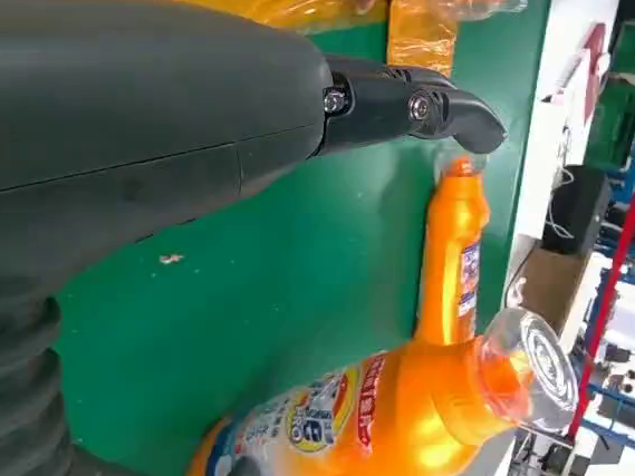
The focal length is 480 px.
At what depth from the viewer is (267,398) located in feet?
1.465

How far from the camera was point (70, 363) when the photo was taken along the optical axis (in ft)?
0.959

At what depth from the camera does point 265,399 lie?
44.5cm

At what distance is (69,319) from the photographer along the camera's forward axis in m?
0.285

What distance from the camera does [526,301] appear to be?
1.038m

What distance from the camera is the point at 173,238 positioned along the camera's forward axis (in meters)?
0.326
